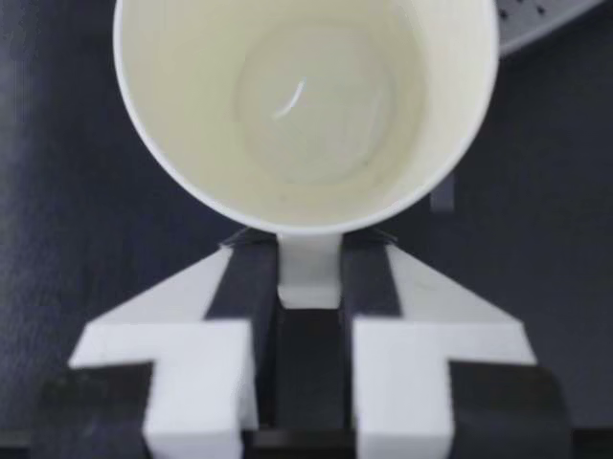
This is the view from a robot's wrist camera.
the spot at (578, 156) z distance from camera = 25.6 cm
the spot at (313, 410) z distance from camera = 25.9 cm
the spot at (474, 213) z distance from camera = 25.7 cm
